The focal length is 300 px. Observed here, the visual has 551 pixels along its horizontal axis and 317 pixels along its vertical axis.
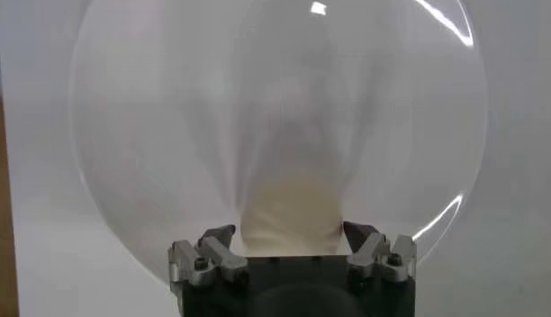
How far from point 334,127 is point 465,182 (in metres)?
0.12

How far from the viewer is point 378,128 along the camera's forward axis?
0.25 m

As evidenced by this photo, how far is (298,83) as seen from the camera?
243 millimetres

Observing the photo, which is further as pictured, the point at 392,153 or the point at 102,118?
the point at 392,153

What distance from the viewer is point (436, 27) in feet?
0.79

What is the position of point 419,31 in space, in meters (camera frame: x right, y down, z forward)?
(0.118, -0.105, 0.243)

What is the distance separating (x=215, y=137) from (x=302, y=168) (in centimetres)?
7.7

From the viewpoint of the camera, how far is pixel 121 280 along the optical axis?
24.1 centimetres

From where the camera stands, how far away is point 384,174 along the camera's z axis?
9.98 inches

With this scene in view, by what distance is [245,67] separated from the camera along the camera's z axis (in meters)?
0.24

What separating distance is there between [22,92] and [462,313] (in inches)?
16.67

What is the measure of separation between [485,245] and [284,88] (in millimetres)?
239

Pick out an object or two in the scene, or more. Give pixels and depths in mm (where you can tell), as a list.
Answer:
- baozi [293, 216]
- plate [153, 131]: 230 mm

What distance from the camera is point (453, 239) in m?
0.27

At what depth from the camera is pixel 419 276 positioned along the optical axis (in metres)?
0.27

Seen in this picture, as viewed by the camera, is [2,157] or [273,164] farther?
[2,157]

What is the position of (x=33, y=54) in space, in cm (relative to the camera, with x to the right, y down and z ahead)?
(-18.3, -7.8, 23.0)

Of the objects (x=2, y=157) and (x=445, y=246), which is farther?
(x=2, y=157)
